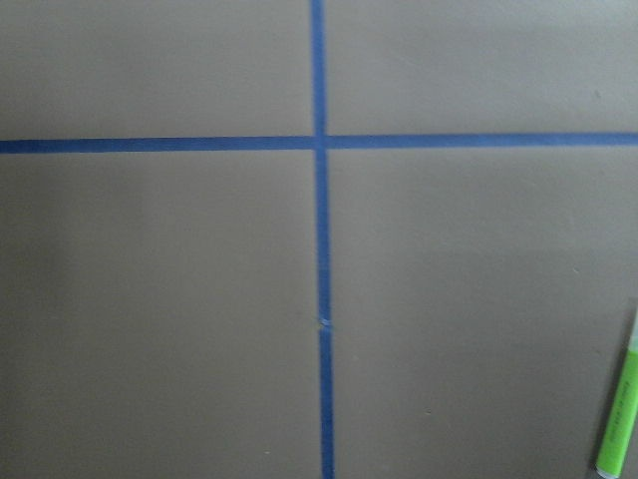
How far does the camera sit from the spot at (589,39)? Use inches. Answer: The spot at (589,39) appears at a camera distance of 14.0 inches.
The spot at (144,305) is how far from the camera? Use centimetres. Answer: The spot at (144,305) sits 36.2 centimetres from the camera.
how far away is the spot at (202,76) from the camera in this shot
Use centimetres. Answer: The camera is separated from the spot at (202,76) by 35.7 centimetres.
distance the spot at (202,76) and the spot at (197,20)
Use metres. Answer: Measured in 3D, the distance from the spot at (202,76) to the spot at (197,20) is 0.043 metres.
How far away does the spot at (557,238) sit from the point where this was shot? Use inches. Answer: The distance from the camera to the spot at (557,238) is 14.1 inches.
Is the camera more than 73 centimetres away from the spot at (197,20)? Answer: no
